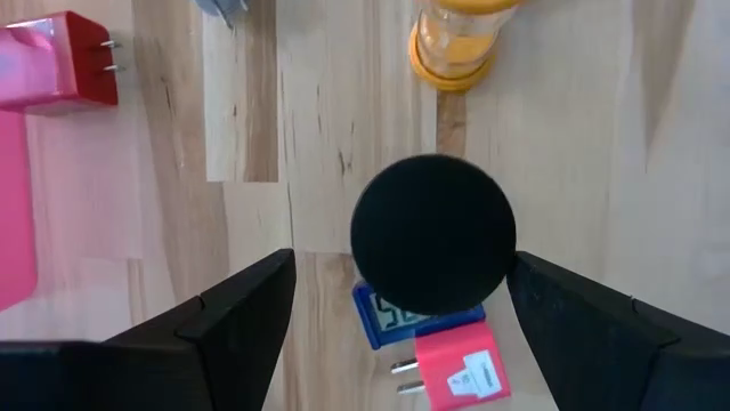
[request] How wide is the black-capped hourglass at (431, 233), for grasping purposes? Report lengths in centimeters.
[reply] I'd say 4.5 cm.
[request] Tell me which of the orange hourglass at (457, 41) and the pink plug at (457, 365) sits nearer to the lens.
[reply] The orange hourglass sits closer.
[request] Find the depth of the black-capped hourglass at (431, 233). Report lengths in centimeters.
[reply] Around 10.1 cm.
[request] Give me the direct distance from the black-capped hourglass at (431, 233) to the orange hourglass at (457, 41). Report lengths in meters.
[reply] Approximately 0.080 m.
